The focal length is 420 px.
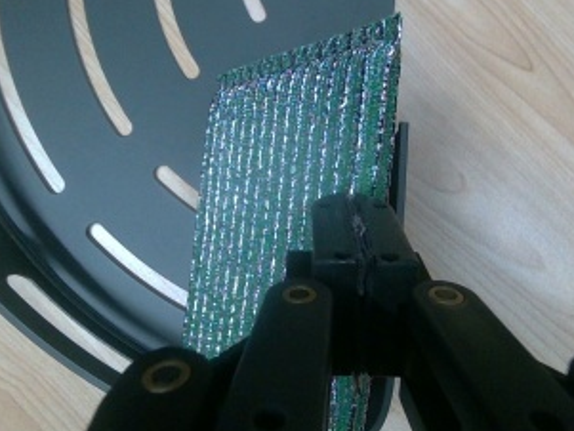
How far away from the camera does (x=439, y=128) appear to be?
0.187 metres

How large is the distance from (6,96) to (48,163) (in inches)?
1.47

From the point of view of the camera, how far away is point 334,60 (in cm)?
13.6

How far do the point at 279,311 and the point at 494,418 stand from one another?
0.114ft

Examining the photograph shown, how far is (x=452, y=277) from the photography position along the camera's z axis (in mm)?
185

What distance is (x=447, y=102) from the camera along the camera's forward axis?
18.8 cm

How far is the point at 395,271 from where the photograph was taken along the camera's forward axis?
0.077 meters

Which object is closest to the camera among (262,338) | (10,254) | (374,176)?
(262,338)

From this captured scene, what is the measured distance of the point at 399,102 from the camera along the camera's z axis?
189mm

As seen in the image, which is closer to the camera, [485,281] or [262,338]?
[262,338]

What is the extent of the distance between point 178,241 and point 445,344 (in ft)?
0.491

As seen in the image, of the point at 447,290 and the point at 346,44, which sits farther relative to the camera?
the point at 346,44

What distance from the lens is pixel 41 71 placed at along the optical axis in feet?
0.643

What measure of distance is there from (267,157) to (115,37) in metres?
0.100

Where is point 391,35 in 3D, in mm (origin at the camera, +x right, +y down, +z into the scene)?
(30, -51, 115)

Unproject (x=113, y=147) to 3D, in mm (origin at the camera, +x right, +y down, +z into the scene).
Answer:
(-79, -31, 193)

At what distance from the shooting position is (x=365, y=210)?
10.3cm

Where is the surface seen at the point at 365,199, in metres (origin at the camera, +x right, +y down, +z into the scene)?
(0.022, -0.004, 0.114)

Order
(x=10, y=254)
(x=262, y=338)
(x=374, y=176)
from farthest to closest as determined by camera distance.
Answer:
(x=10, y=254), (x=374, y=176), (x=262, y=338)

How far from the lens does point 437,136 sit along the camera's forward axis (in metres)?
0.187

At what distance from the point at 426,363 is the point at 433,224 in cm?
13.1

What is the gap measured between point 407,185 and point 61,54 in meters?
0.171

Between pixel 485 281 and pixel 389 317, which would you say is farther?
pixel 485 281
